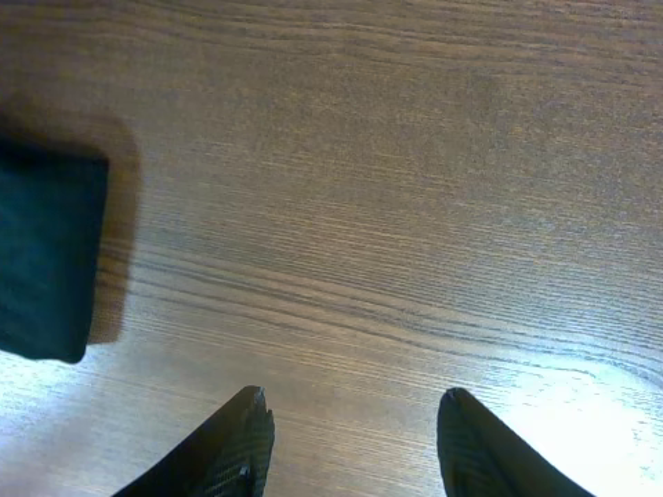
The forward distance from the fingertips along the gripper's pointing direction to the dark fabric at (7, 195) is 0.20 metres.
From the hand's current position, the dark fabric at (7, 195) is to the left.
